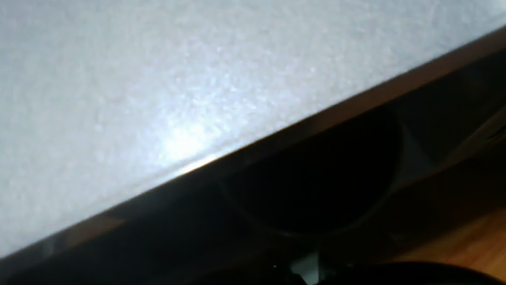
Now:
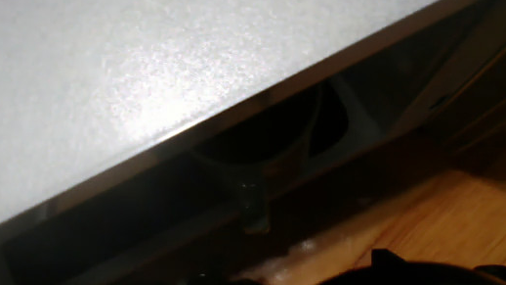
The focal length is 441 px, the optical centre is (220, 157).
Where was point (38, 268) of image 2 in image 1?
out of view
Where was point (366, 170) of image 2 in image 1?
[409, 206]
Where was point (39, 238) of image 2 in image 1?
[48, 270]
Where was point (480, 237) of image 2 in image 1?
out of view
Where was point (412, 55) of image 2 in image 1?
[486, 76]
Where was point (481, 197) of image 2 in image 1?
out of view
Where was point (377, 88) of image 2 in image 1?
[432, 115]
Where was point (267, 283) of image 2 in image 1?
out of view
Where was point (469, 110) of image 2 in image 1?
out of view
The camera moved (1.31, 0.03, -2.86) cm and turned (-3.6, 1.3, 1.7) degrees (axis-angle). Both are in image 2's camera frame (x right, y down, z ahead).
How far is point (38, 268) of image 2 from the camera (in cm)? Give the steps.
In image 1: out of view, so can't triangulate
Depth ≈ 32.3 cm
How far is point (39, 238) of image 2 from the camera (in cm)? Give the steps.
In image 1: (48, 270)
Lens distortion: small
Corrected for the turn = (48, 270) rotated by (3.6, -1.3, -1.7) degrees = (42, 247)
Shift in y = 247 - 238 = 9 px, too small to triangulate
Depth ≈ 32.8 cm
